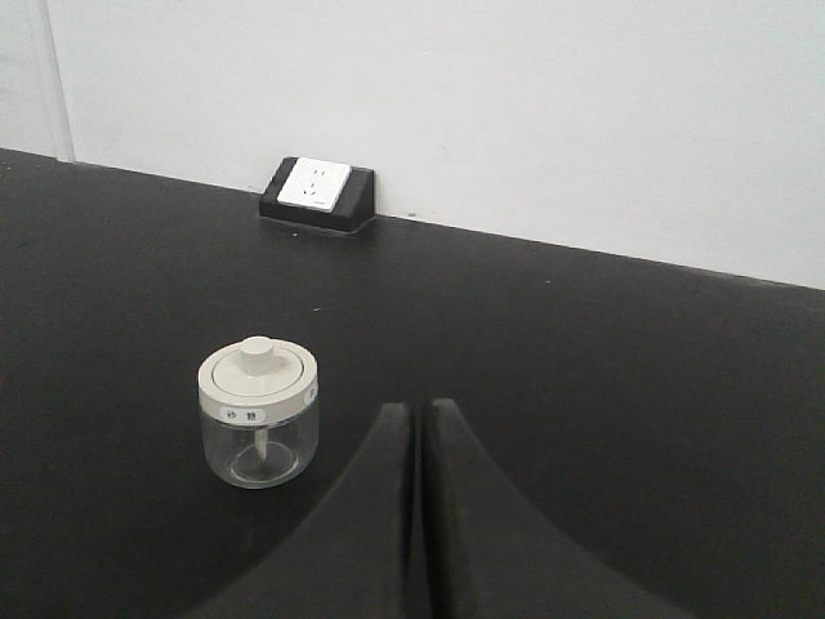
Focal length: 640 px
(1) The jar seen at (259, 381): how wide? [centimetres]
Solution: About 7.8 centimetres, judging by the image.
